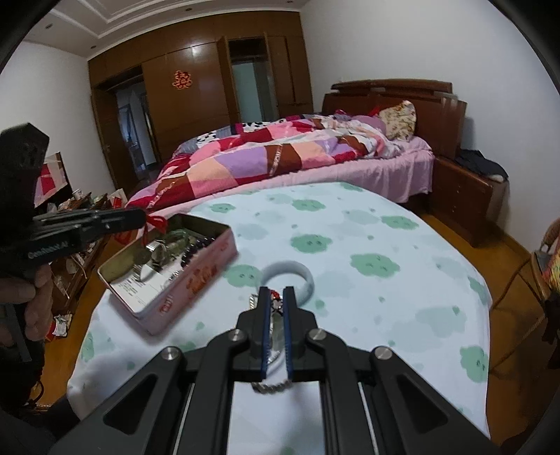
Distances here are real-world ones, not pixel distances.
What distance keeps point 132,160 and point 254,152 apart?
3.642m

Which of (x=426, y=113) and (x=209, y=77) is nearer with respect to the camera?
(x=426, y=113)

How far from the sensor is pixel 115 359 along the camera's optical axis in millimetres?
182

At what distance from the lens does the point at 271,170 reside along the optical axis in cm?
100.7

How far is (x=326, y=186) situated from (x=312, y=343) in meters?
0.448

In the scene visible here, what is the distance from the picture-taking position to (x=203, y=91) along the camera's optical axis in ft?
8.356

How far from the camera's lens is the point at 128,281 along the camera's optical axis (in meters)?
0.295

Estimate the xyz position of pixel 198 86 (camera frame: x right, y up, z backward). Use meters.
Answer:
(-1.117, 2.272, -2.468)

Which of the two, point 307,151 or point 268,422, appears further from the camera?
point 307,151

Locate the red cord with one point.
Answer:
[153,224]

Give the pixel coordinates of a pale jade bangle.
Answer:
(288, 280)

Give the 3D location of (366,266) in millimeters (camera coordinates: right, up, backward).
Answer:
(127, -38, -272)

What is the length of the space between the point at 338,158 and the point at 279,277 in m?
1.014

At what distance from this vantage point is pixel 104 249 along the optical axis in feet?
5.256

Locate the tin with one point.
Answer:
[172,271]

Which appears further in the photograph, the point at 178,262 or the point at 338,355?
the point at 178,262

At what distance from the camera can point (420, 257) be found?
25.6cm

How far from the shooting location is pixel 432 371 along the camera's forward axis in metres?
0.132

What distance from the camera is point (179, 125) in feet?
8.920

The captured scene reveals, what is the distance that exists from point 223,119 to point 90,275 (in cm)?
279.0
